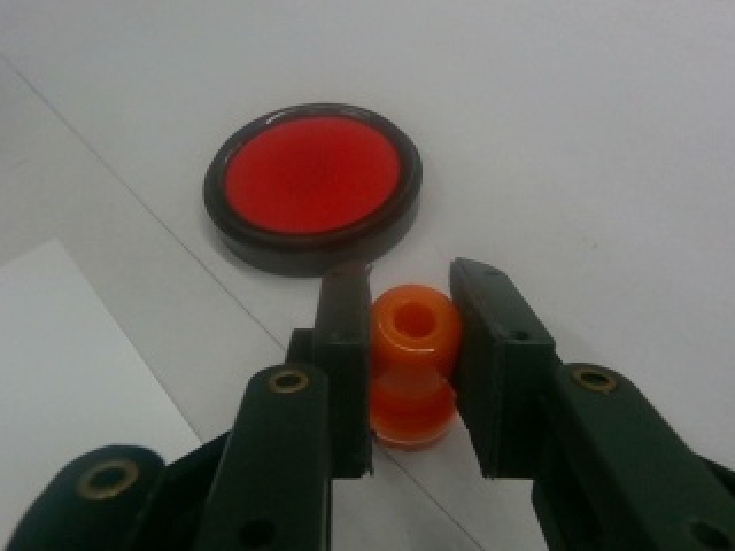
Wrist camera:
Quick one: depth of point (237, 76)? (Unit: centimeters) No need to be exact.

22 cm.

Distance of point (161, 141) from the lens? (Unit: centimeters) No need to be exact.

19 cm.

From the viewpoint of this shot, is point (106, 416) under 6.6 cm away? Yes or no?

No.

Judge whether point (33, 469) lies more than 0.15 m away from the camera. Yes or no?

No.

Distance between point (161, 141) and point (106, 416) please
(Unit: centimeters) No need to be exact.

11 cm.

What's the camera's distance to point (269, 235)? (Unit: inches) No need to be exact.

6 in.

